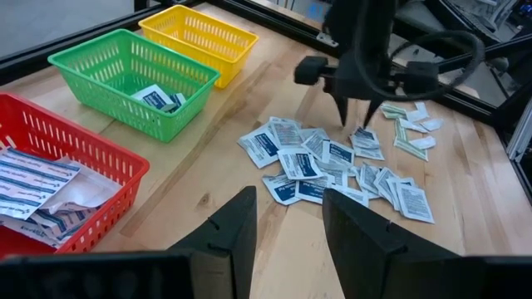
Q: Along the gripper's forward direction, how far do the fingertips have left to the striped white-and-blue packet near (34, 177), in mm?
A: 101 millimeters
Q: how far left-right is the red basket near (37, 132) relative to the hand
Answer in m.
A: 0.225 meters left
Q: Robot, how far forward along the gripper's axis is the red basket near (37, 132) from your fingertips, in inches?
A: 5.5 inches
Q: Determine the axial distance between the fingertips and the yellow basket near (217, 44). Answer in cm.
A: 41.1 centimeters
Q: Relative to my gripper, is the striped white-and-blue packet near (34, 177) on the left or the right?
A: left
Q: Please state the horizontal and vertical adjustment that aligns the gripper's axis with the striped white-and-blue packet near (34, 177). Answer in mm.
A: 203 millimeters left / 39 millimeters down
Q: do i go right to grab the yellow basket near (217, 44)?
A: no
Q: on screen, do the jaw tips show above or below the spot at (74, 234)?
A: above
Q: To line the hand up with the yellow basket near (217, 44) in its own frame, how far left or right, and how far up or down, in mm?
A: 101 millimeters left / 72 millimeters up
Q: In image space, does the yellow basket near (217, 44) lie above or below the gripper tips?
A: above
